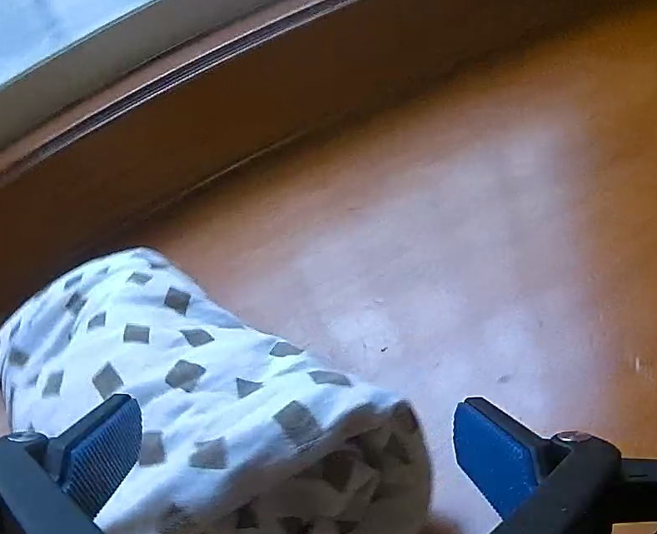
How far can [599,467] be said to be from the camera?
0.084 m

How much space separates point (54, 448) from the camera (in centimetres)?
9.2

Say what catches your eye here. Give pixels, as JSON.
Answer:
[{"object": "roll", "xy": [209, 400]}]

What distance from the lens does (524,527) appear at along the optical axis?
0.228 feet

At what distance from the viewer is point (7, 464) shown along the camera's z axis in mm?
80

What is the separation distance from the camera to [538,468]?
0.095m
